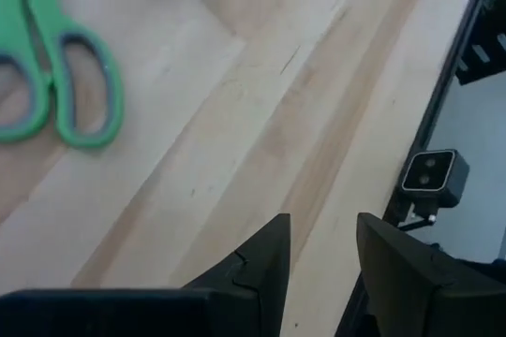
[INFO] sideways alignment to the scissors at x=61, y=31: Left by 14.4 cm.
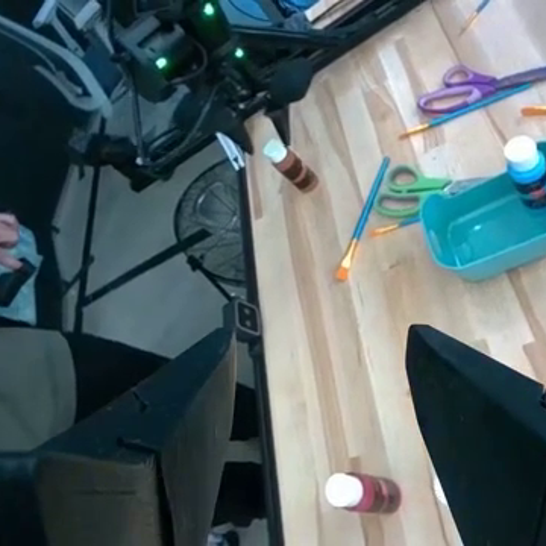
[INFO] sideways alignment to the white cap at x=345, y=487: Right by 4.2 cm.
